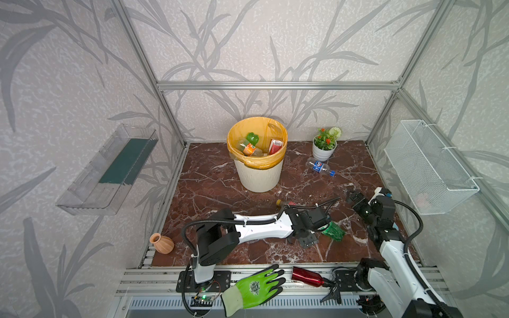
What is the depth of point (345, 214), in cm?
92.5
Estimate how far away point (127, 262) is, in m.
0.792
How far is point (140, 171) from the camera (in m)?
0.695
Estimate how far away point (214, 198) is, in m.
0.985
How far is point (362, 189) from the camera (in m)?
1.016
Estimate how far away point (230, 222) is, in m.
0.488
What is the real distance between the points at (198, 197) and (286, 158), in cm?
52.8
